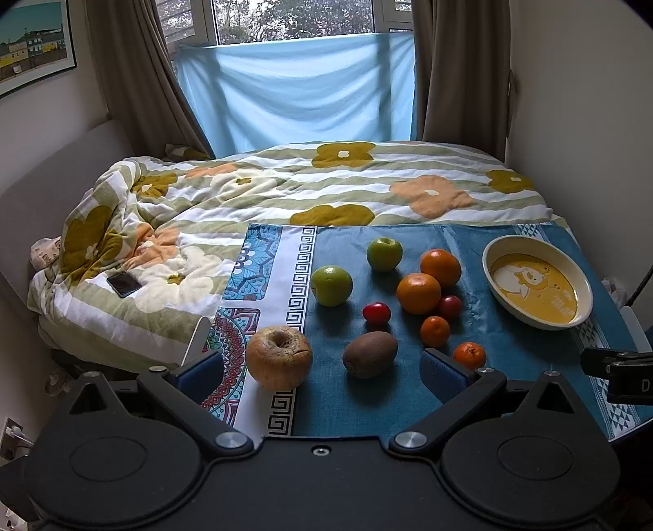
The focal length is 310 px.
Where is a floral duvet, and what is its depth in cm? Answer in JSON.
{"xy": [168, 224], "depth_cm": 100.3}
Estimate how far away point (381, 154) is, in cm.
120.9
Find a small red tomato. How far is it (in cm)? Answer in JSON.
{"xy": [377, 312], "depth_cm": 37.1}
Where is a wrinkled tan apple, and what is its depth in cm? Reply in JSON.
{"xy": [277, 353], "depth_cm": 29.3}
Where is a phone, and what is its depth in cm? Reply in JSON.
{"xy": [123, 282], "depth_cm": 78.1}
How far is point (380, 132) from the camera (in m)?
1.571
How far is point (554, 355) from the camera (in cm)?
30.8
